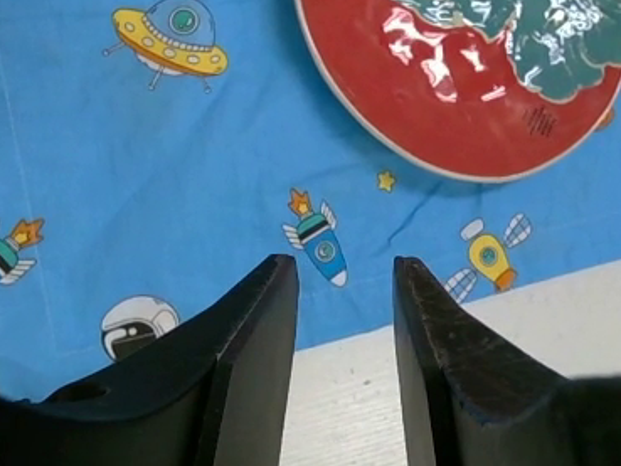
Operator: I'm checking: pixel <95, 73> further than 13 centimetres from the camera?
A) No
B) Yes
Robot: B)
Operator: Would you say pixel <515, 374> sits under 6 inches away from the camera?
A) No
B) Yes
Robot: B)
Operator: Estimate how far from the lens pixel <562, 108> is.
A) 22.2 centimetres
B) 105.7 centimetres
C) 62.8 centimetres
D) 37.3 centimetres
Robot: D)
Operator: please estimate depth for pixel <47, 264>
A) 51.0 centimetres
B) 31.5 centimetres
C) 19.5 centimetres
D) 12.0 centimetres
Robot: B)
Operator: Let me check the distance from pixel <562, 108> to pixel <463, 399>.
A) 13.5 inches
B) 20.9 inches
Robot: A)
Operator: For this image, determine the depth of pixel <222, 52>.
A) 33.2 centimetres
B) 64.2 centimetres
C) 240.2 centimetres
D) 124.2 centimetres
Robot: A)
